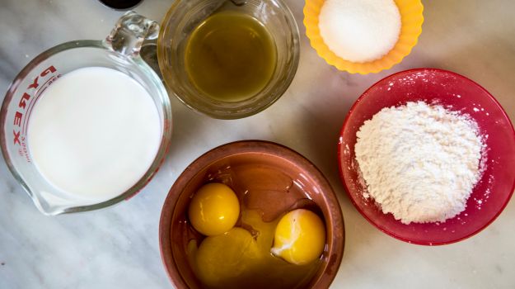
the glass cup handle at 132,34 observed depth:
0.50 m
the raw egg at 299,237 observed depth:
0.52 m
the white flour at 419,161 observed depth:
0.53 m
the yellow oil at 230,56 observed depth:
0.54 m
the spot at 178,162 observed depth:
0.56 m
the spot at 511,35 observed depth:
0.56 m
